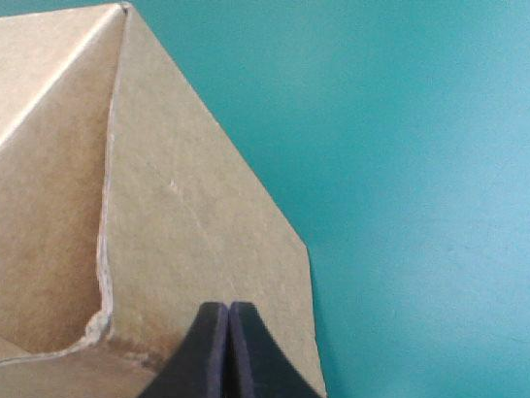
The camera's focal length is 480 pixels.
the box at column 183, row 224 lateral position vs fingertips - left by 0.013 m
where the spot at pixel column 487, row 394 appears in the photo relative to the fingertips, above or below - below
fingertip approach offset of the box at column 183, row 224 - 0.035 m
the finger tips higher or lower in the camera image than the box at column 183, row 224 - lower
